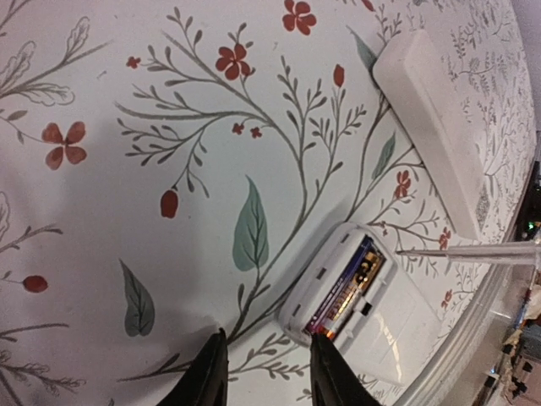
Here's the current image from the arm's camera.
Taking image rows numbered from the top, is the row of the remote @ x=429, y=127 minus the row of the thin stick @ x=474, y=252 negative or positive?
Negative.

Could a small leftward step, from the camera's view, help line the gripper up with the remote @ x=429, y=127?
No.

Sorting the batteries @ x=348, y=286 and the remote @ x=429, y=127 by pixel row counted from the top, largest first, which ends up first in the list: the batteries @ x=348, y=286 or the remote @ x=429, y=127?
The batteries.

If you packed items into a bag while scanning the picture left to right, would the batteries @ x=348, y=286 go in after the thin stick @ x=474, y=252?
No.

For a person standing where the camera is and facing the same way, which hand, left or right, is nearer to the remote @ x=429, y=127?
Right.

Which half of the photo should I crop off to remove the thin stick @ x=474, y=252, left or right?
Right.

